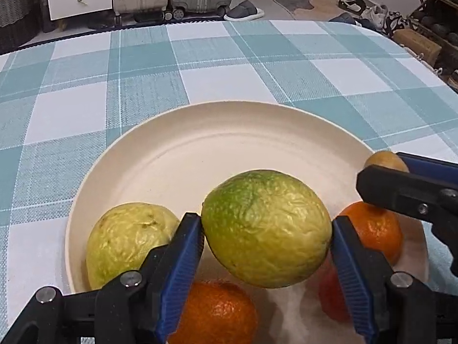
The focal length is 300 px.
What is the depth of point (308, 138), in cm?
21.6
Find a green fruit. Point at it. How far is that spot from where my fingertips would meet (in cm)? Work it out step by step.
Where the fingertips would meet: at (265, 220), depth ≈ 13.1 cm
Green fruit: at (267, 228), depth ≈ 9.8 cm
Ahead = object depth − fingertip depth = 9.8 − 13.1 = -3.3 cm
Right of the fingertips ≈ 0.1 cm
Down from the fingertips ≈ -0.6 cm
Distance = √(ahead² + right² + down²) = √((-3.3)² + 0.1² + (-0.6)²) = 3.4 cm
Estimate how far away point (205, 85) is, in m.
0.274
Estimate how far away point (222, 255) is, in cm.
10.3
